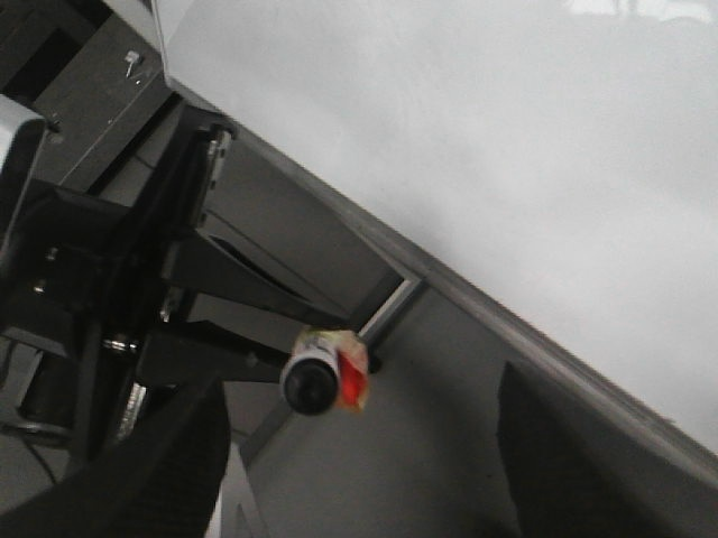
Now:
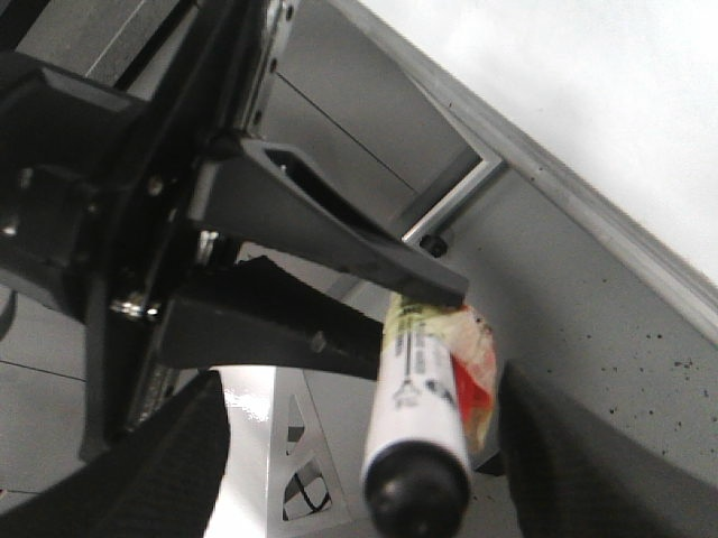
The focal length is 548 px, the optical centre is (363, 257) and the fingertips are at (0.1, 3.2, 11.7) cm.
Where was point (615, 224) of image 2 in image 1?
[482, 303]
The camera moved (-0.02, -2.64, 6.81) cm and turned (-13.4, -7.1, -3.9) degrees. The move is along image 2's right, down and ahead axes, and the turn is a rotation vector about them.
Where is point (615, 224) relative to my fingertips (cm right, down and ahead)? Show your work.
In image 1: (482, 303)
Lens distortion: small
With the camera's turn undone = (482, 303) rotated by (13.4, 7.1, 3.9) degrees = (558, 184)
Parallax in x = 558 - 615 = -57 px
Pixels from centre = 558 - 363 = 195 px
Depth = (focal length * move right - pixels from centre * move ahead) / parallax = (548 * (-0.02) - 195 * 6.81) / (-57) = (-10.96 - 1327.95) / (-57) = -1338.91 / (-57) = 23.5 cm
Right of the camera = (x - centre x) * depth / focal length = (615 - 363) * 23.5 / 548 = 10.8 cm
Down from the camera = (y - centre y) * depth / focal length = (224 - 257) * 23.5 / 548 = -1.4 cm
Offset = (right, down, depth) - fingertips = (10.8, -1.4, 23.5) - (0.1, 3.2, 11.7) = (10.7, -4.6, 11.8) cm
Between the fingers? no
